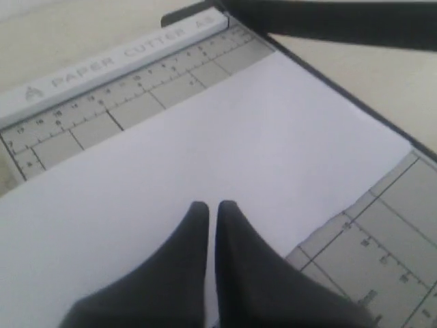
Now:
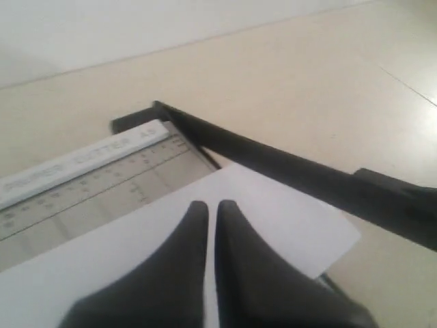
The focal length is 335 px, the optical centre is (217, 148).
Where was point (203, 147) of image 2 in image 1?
[269, 34]
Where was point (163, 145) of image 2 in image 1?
[223, 36]
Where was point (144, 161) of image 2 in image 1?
[202, 53]
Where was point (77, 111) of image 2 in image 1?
[124, 22]
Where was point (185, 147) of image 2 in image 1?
[249, 37]
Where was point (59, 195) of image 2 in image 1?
[111, 91]
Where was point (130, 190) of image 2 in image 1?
[190, 84]
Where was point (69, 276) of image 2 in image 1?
[131, 170]
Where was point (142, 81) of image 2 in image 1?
out of view
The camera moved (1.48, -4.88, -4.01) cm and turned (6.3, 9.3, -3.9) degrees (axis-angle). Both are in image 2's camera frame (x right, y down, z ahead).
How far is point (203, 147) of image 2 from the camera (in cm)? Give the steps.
In image 1: (269, 34)
Lens distortion: small
Corrected for the turn = (269, 34) rotated by (-6.3, -9.3, 3.9) degrees = (220, 77)
Parallax in y = 77 - 147 = -70 px
Pixels from centre = 77 - 148 = -71 px
Depth = (focal length × move down - pixels from centre × move ahead) / parallax = (335 × (-4.88) - (-71) × (-4.01)) / (-70) = (-1634.8 - 284.71) / (-70) = -1919.51 / (-70) = 27.4 cm
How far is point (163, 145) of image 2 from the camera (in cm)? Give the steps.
In image 1: (223, 36)
Lens distortion: small
Corrected for the turn = (223, 36) rotated by (-6.3, -9.3, 3.9) degrees = (175, 74)
Parallax in y = 74 - 145 = -71 px
Pixels from centre = 74 - 148 = -74 px
Depth = (focal length × move down - pixels from centre × move ahead) / parallax = (335 × (-4.88) - (-74) × (-4.01)) / (-71) = (-1634.8 - 296.74) / (-71) = -1931.54 / (-71) = 27.2 cm
